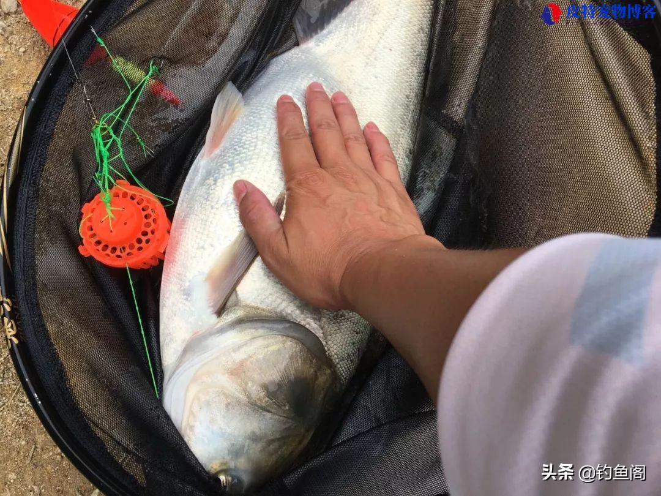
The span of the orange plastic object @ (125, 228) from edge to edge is 0.07 metres.
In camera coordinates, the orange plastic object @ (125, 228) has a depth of 0.51 metres.
